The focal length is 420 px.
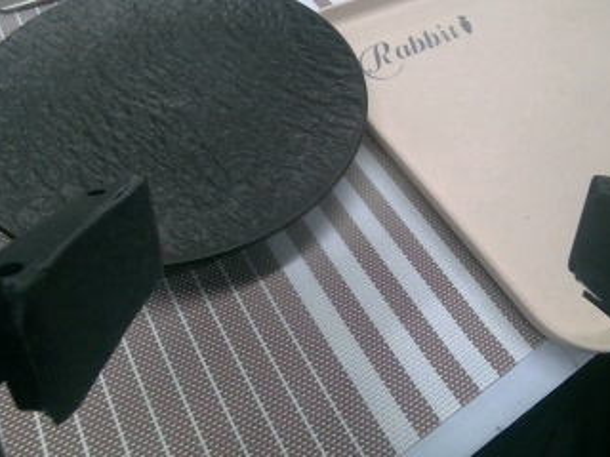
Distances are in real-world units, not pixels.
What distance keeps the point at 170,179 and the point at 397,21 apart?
201mm

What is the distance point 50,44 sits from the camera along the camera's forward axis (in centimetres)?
25.1

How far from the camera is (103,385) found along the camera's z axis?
175 millimetres

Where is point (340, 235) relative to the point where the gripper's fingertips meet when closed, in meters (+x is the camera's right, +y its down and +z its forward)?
(0.005, 0.008, 0.104)

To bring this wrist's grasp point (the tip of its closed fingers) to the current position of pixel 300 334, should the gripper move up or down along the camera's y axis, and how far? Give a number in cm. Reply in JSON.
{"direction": "down", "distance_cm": 5.2}

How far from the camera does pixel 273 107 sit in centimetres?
23.8

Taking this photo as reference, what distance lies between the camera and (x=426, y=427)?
0.546 feet

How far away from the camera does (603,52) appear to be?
28.1 centimetres

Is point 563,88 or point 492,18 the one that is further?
point 492,18

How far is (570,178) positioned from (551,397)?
126mm

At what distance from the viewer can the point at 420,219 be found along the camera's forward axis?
0.216 m

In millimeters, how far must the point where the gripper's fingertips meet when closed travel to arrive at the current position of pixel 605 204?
55

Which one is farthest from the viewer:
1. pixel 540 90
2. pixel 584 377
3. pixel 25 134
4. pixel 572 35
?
pixel 572 35

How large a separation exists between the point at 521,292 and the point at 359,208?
90mm

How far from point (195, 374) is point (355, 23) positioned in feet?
0.825

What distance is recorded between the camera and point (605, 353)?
17.5 centimetres

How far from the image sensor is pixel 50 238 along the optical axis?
6.6 centimetres

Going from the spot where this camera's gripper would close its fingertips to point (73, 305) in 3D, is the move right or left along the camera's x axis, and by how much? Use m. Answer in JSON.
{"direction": "left", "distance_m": 0.049}

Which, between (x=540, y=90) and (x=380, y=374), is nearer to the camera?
(x=380, y=374)

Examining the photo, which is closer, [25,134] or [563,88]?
[25,134]

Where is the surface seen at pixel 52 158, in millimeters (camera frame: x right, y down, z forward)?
(-126, -35, 217)

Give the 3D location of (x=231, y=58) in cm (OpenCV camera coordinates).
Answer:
(-4.5, -10.5, 25.8)

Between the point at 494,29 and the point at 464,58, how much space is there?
4.3 cm

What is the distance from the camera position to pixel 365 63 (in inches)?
10.73

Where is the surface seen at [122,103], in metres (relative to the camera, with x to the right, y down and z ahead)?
(-0.102, -0.070, 0.241)

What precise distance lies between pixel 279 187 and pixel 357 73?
0.087 m

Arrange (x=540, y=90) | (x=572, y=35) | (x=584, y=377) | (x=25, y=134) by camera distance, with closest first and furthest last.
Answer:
(x=584, y=377) < (x=25, y=134) < (x=540, y=90) < (x=572, y=35)
